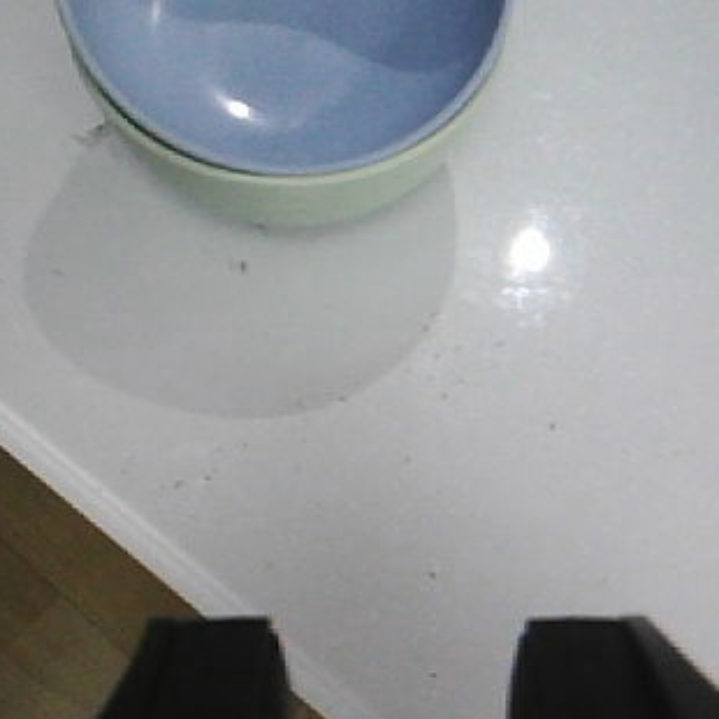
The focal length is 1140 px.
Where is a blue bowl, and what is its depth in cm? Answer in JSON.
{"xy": [284, 19], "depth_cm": 39.0}
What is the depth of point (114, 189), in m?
0.39
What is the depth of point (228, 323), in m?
0.37
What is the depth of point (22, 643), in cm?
111.8
